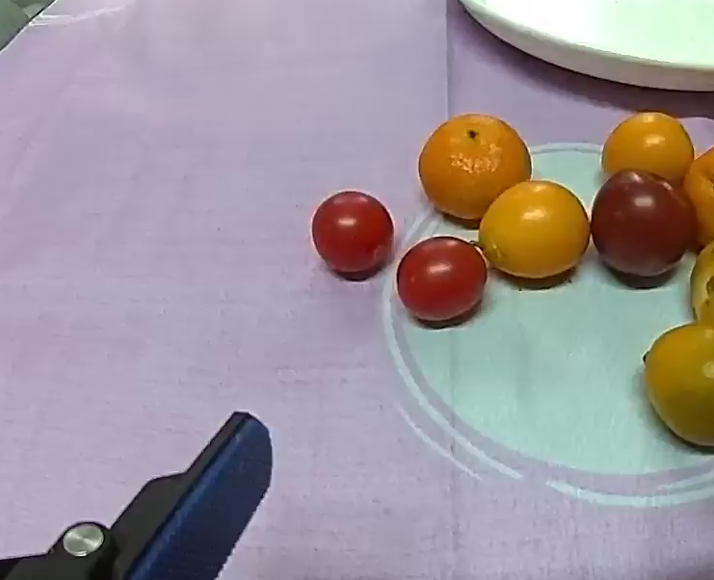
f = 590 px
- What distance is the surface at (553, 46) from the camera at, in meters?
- ~0.255 meters
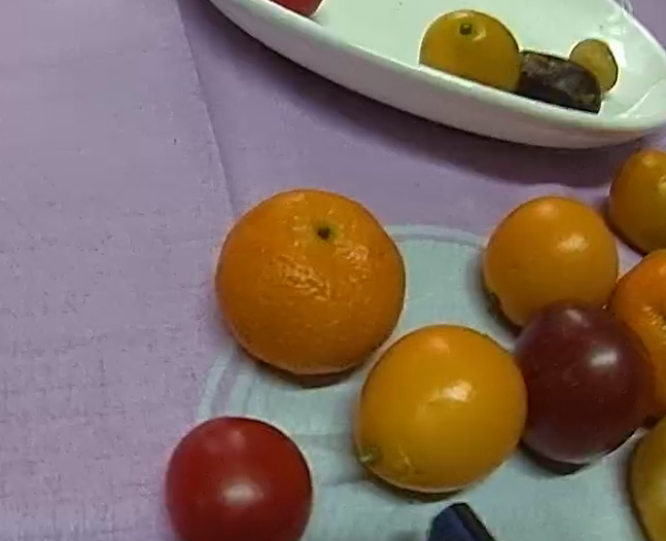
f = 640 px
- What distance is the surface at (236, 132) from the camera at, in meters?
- ~0.204 meters
